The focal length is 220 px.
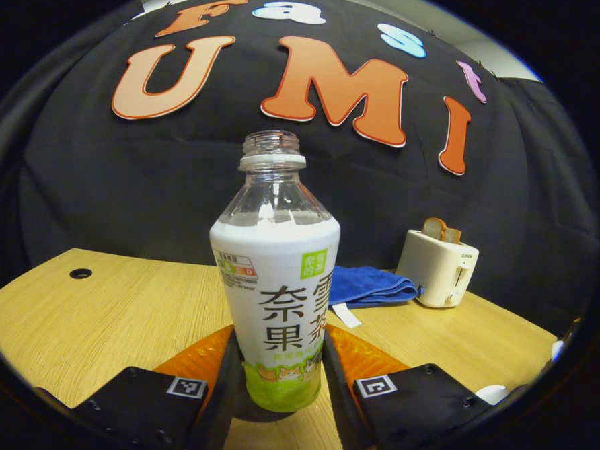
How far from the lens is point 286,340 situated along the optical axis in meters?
0.09

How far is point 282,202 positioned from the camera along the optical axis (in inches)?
3.29

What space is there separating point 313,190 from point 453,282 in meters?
0.38

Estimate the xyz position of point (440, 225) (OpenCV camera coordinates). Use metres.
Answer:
(0.339, -0.004, 0.435)

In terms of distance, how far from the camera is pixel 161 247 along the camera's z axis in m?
0.42

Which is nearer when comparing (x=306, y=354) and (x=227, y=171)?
(x=306, y=354)

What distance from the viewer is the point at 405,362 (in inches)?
8.17

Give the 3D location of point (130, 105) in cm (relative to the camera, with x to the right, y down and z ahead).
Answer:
(-37.1, -32.1, 29.5)

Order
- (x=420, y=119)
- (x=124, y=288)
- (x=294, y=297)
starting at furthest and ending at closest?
(x=420, y=119) > (x=124, y=288) > (x=294, y=297)

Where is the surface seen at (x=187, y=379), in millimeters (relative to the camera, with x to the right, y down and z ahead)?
(-44, 72, 57)

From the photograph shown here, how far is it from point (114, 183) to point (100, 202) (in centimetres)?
6.9

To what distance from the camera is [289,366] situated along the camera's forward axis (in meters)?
0.09

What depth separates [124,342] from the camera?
0.502ft

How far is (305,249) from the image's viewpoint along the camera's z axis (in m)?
0.08

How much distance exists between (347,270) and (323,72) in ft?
1.69

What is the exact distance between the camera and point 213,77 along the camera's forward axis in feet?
1.07

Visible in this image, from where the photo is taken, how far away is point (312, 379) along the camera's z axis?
0.10 metres

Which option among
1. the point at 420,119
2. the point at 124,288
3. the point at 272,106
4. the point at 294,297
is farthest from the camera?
the point at 420,119

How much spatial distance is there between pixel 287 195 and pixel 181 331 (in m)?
0.26

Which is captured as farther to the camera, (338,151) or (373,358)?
(338,151)

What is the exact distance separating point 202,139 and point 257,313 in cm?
41.2

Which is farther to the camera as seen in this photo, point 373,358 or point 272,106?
point 272,106

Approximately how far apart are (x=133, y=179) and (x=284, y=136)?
1.464 ft
